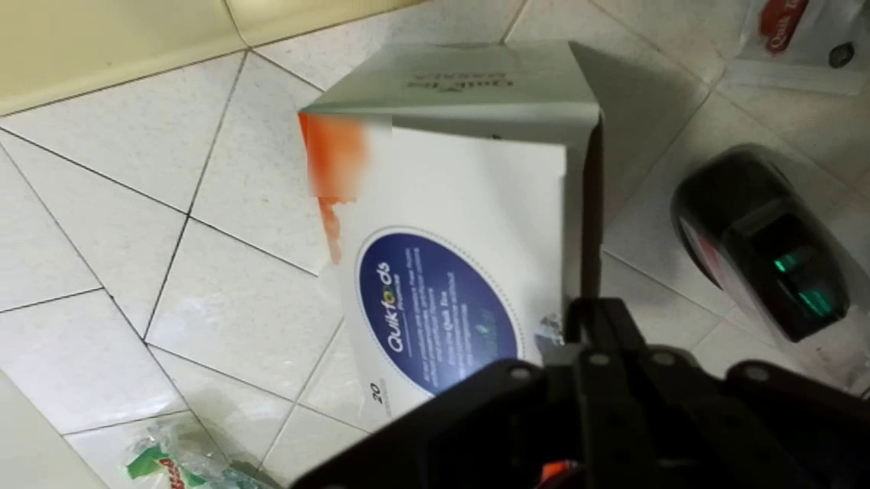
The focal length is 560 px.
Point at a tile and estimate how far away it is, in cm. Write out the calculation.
Pixel: (238, 299)
Edge pixels: (168, 281), (325, 345)
Size in the image = sqrt((325 - 168)**2 + (345 - 281)**2) = 170 px
Physical size ~ 10.5 cm
Depth = focal length * physical size / size in the image = 560 * 10.5 / 170 = 34.6 cm
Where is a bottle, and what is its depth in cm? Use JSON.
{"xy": [796, 260], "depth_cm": 24.3}
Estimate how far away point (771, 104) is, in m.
0.304
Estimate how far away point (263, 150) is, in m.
0.313
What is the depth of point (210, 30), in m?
0.277
